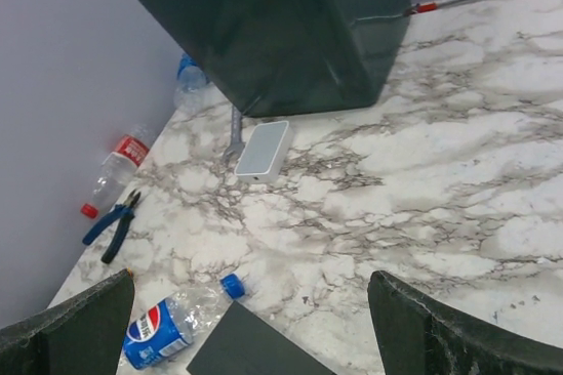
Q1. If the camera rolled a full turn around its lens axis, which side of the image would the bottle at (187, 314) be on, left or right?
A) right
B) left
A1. B

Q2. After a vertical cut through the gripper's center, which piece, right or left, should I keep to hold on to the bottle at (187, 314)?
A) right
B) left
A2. B

